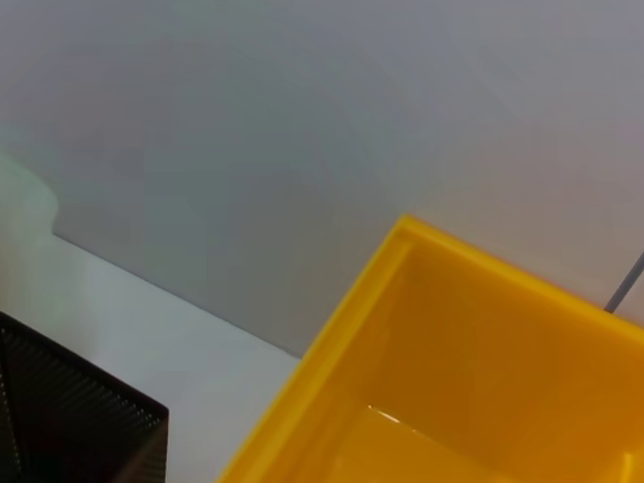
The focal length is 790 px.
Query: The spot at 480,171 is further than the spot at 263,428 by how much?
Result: 0.041 meters
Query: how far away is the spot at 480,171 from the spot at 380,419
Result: 0.153 meters
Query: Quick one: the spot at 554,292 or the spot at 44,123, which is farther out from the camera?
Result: The spot at 44,123
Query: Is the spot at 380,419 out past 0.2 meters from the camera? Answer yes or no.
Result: Yes
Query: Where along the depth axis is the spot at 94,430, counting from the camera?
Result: 0.282 meters
